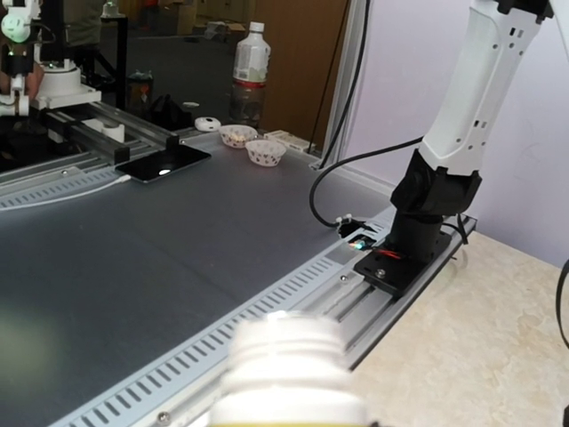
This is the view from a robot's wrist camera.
larger camera distance the point at (282, 308) or the point at (44, 113) - The point at (44, 113)
the point at (457, 160) z-depth - 48 cm
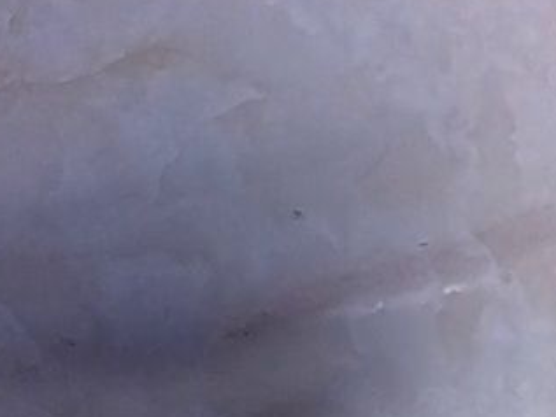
larger camera distance the point at (92, 381) or the point at (458, 356) - The point at (458, 356)
the point at (342, 398) z-depth - 13 cm
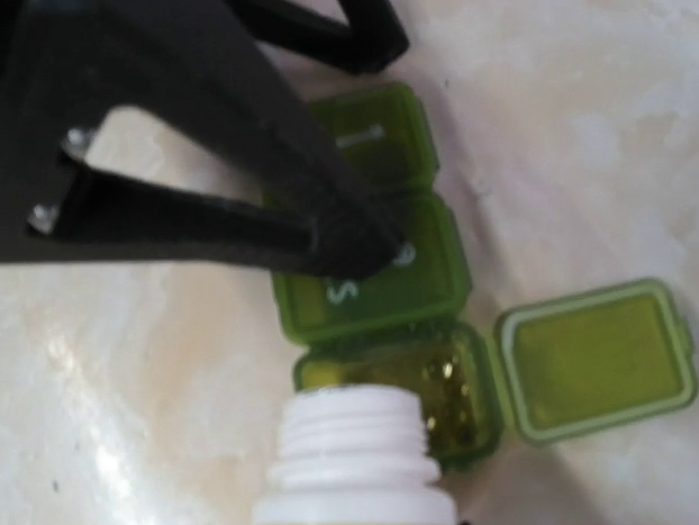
larger camera distance the point at (225, 16) or the point at (517, 443) - The point at (517, 443)
the point at (438, 177) z-depth - 15 cm
